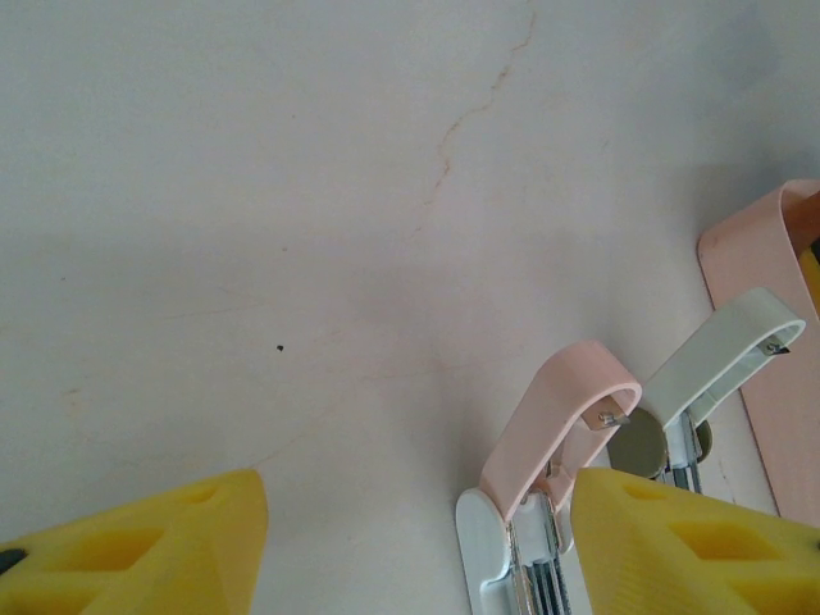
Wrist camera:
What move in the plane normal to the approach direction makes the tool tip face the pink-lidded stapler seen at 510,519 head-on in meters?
right 0.026 m / down 0.043 m
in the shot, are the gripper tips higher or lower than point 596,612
higher
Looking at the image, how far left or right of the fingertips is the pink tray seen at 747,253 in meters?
right 0.149 m
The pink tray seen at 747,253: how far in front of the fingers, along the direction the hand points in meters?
0.145 m
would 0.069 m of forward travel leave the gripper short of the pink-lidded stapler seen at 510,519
no
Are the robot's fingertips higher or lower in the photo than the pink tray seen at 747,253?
lower
